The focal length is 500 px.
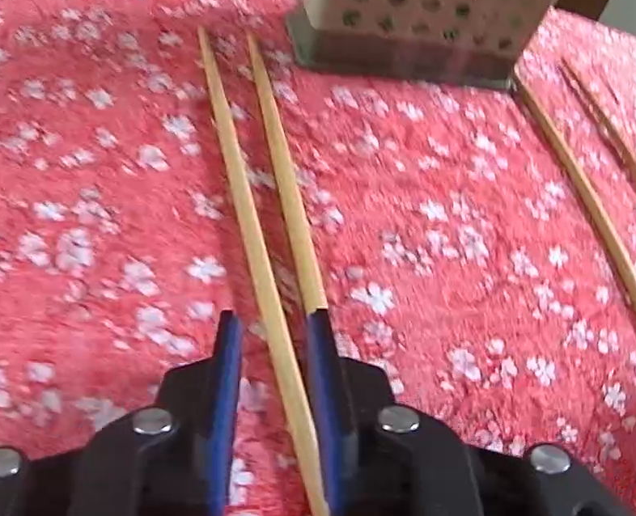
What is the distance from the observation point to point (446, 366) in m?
0.157

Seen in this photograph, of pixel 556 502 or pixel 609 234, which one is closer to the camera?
pixel 556 502

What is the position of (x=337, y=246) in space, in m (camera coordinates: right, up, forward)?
(0.007, 0.004, 0.174)

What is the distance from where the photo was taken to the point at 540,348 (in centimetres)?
17.0

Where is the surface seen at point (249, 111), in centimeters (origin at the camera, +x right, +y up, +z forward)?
(-2.9, 6.2, 20.2)

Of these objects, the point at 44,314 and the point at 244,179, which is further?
the point at 244,179

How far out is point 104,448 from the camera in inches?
2.73

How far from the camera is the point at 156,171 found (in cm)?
17.3

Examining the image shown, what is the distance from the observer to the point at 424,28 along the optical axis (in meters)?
0.220

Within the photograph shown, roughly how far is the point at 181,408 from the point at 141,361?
0.057m

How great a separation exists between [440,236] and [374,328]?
0.050m

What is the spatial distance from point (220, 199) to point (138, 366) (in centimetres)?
6.8

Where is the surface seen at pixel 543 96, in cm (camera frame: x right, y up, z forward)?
(14.1, 9.6, 27.4)

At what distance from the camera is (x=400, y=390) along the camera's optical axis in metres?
0.149

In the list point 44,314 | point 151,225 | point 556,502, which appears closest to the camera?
point 556,502

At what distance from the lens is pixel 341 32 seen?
0.215 meters

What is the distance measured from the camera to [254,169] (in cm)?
18.5

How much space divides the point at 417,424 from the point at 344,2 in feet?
0.610

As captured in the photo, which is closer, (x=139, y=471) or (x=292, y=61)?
(x=139, y=471)

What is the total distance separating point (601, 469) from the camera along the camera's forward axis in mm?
147

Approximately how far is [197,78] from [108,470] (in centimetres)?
18.3

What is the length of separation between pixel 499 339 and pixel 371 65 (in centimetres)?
14.6

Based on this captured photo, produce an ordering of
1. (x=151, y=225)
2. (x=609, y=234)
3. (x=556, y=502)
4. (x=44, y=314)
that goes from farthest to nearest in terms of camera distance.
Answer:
(x=609, y=234), (x=151, y=225), (x=44, y=314), (x=556, y=502)
